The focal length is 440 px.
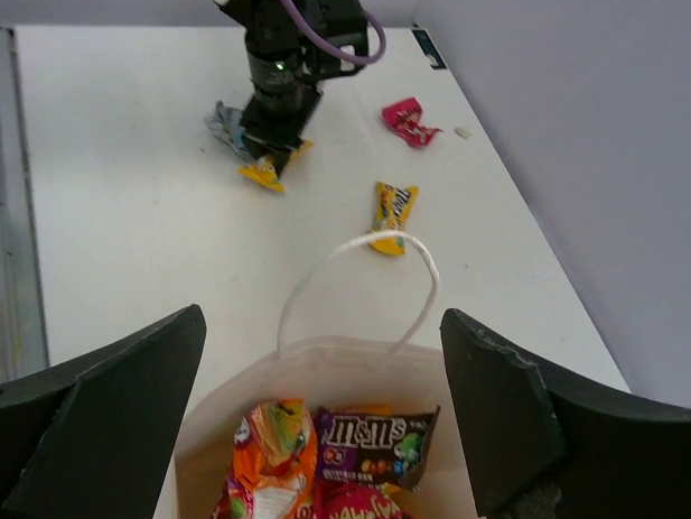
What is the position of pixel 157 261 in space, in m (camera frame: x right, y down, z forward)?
(-0.225, 0.003, 0.521)

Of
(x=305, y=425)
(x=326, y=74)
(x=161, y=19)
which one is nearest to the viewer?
(x=305, y=425)

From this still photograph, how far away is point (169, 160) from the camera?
23.18 inches

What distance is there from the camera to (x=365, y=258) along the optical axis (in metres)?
0.603

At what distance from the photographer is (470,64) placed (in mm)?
806

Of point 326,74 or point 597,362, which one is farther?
point 597,362

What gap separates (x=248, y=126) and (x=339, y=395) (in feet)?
1.175

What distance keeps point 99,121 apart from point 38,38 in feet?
0.559

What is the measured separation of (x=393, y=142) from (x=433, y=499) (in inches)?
21.00

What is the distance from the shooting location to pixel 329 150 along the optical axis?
67.3 cm

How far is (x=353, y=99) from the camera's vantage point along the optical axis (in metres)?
0.740

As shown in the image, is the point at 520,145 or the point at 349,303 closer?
the point at 349,303

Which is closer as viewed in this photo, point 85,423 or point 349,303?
point 85,423

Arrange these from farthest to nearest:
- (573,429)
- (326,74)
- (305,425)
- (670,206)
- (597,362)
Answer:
(597,362)
(670,206)
(326,74)
(305,425)
(573,429)

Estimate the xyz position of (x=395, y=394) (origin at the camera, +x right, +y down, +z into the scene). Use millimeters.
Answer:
(38, 100, 326)

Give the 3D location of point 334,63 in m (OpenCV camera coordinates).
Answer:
(-0.011, -0.197, 0.443)

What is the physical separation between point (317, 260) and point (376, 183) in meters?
0.168

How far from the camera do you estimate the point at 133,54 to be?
65.6cm

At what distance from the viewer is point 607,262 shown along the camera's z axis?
0.636 metres

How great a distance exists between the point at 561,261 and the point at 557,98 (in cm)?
25.2

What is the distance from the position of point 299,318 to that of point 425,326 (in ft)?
0.551

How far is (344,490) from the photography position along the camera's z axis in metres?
0.329

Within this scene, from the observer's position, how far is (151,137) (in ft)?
1.961
